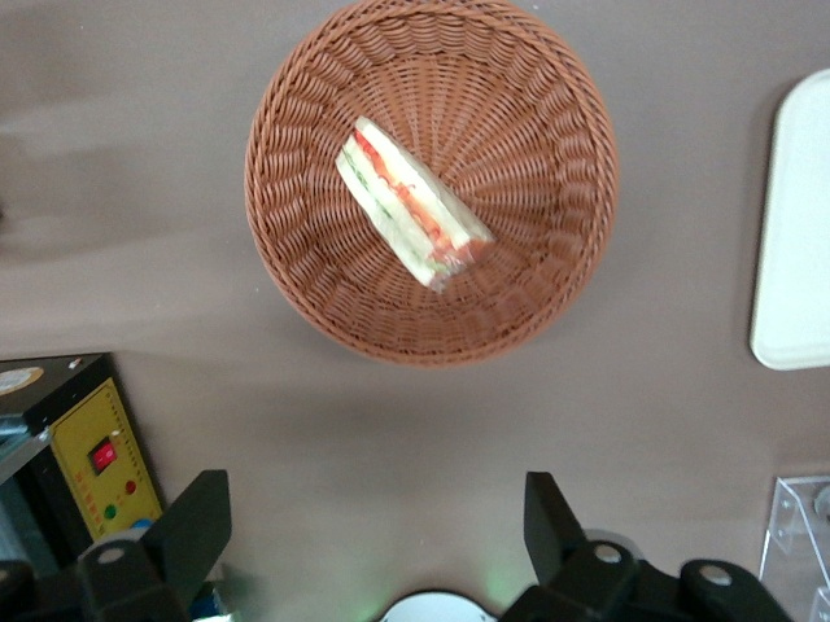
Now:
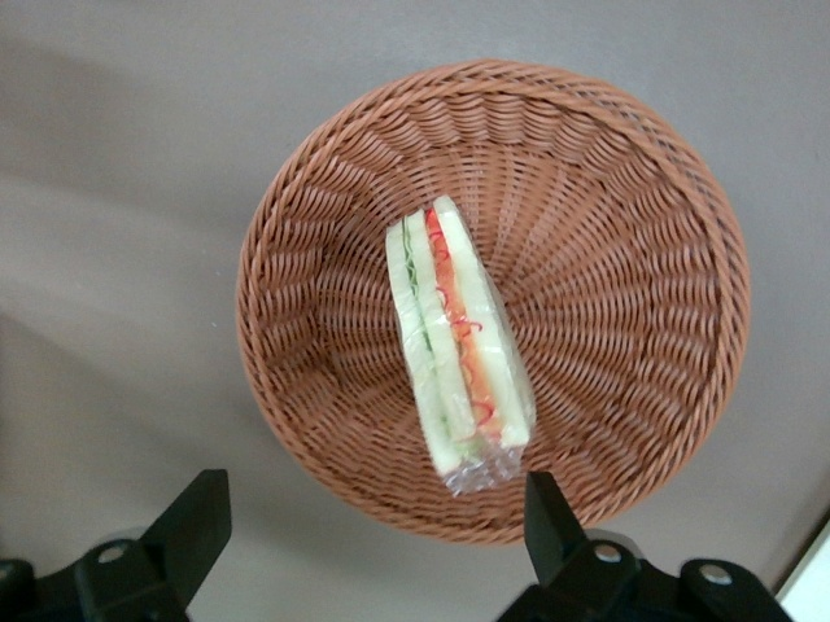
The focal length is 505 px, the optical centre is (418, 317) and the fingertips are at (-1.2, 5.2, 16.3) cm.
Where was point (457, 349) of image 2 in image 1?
[406, 207]
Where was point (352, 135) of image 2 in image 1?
[279, 104]
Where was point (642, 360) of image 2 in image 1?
[558, 169]
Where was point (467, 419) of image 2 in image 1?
[426, 243]
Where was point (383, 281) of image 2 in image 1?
[350, 199]
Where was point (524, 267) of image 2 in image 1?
[439, 141]
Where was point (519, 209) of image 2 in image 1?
[416, 102]
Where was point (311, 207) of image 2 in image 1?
[279, 170]
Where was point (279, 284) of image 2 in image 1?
[283, 232]
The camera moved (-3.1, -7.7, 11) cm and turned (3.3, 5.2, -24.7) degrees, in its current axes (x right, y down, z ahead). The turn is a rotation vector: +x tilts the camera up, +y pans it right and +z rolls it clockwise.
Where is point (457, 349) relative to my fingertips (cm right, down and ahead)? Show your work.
In image 1: (406, 207)
Lens distortion: small
With the camera's turn undone = (406, 207) rotated by (-3.3, -5.2, 24.7) degrees = (402, 231)
Disparity in y = 231 - 349 = -118 px
Pixels from centre = 231 - 317 = -86 px
Depth = (focal length * move down - pixels from centre * move ahead) / disparity = (505 * (-7.7) - (-86) * 11) / (-118) = (-3888.5 - (-946)) / (-118) = -2942.5 / (-118) = 24.9 cm
Right of the camera = (x - centre x) * depth / focal length = (457 - 418) * 24.9 / 505 = 1.9 cm
Down from the camera = (y - centre y) * depth / focal length = (349 - 317) * 24.9 / 505 = 1.6 cm
From the fingertips = (right, down, depth) - fingertips = (1.9, 1.6, 24.9) - (-1.2, 5.2, 16.3) = (3.1, -3.6, 8.6) cm
Between the fingers? no
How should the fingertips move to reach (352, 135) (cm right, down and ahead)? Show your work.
In image 1: (279, 104)
Lens distortion: small
With the camera's turn undone = (279, 104) rotated by (-3.3, -5.2, 24.7) degrees = (330, 85)
Disparity in y = 85 - 135 = -50 px
Pixels from centre = 85 - 317 = -232 px
Depth = (focal length * move down - pixels from centre * move ahead) / disparity = (505 * (-7.7) - (-232) * 11) / (-50) = (-3888.5 - (-2552)) / (-50) = -1336.5 / (-50) = 26.7 cm
Right of the camera = (x - centre x) * depth / focal length = (352 - 418) * 26.7 / 505 = -3.5 cm
Down from the camera = (y - centre y) * depth / focal length = (135 - 317) * 26.7 / 505 = -9.6 cm
From the fingertips = (right, down, depth) - fingertips = (-3.5, -9.6, 26.7) - (-1.2, 5.2, 16.3) = (-2.3, -14.8, 10.4) cm
Between the fingers? no
